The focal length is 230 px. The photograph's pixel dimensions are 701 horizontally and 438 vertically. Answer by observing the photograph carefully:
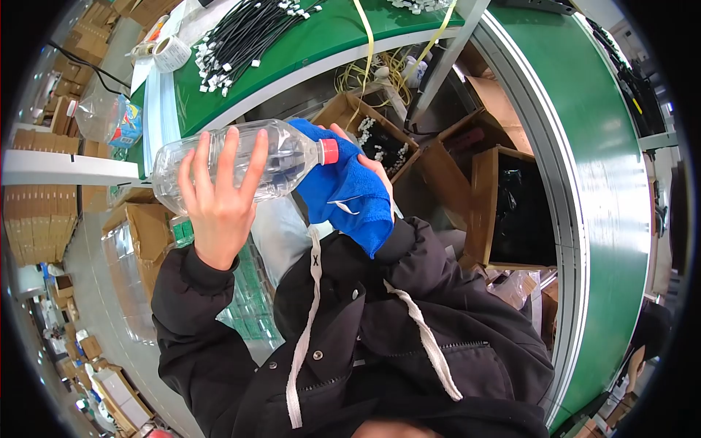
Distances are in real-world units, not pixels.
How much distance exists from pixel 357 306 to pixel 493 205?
0.472 metres

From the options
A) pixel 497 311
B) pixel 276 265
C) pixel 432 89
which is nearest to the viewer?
pixel 497 311

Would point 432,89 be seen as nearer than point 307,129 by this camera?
No

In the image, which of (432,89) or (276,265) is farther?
(432,89)

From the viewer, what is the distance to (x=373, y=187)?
0.792ft

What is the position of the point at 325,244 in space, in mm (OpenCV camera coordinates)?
(-41, 54, 471)

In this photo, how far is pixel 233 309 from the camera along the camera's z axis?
0.813 m

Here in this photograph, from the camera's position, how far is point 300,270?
0.455 metres

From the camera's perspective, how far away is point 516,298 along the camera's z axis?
751 mm

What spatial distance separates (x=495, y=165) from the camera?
1.599 feet

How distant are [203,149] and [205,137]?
0.020m

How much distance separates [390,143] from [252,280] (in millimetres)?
809

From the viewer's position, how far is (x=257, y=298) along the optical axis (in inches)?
31.63

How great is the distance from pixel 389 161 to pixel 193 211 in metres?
0.868

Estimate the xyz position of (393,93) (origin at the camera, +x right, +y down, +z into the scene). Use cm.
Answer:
(22.7, -58.7, 92.4)

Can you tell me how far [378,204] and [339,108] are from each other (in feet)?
2.877

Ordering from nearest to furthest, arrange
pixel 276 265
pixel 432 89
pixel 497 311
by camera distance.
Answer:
pixel 497 311, pixel 276 265, pixel 432 89

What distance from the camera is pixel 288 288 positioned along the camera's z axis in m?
0.450

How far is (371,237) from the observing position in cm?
27.8

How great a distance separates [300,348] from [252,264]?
66.2 centimetres

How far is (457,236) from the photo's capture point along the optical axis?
101.7 cm

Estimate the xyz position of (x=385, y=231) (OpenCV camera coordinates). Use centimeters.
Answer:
(4.9, 1.5, 26.7)
